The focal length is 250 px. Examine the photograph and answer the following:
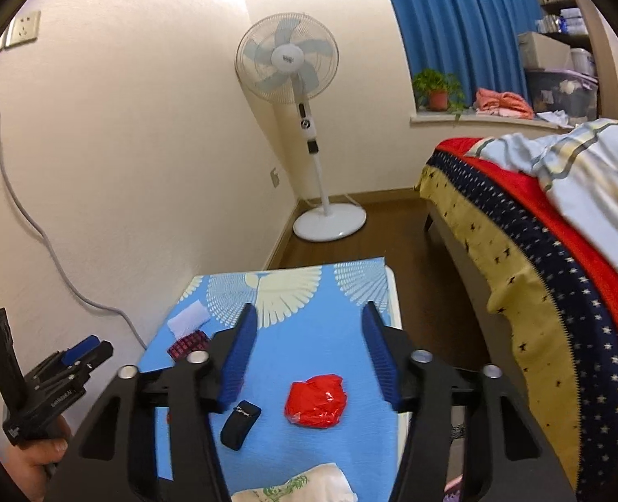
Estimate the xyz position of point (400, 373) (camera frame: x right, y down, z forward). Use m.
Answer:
(0.030, 0.041, 0.072)

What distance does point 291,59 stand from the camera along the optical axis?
78.0 cm

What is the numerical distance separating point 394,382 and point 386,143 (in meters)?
1.41

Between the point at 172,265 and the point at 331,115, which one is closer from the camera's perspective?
the point at 172,265

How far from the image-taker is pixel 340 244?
118.7cm

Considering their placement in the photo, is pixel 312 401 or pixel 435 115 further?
pixel 435 115

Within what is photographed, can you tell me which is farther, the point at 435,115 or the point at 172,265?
the point at 435,115

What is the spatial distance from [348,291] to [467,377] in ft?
1.23

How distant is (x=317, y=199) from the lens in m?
1.51

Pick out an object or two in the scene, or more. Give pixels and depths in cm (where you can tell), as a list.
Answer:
- white standing fan (305, 116): 104.2 cm
- red crumpled wad (316, 401): 26.5 cm
- dark red blister pack (188, 344): 37.5 cm
- small black case (240, 425): 25.4 cm
- bed (546, 266)

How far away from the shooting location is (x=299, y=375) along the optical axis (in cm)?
32.5

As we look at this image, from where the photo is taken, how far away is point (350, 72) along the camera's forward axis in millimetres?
1056

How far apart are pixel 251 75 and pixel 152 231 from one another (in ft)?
2.68

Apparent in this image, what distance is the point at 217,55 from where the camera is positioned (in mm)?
686

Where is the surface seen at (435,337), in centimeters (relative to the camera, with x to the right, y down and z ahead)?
(39.1, 26.9, 67.2)

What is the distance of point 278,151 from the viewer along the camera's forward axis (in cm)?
129.2

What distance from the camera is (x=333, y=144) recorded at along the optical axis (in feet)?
4.27

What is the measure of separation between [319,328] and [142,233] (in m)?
0.40
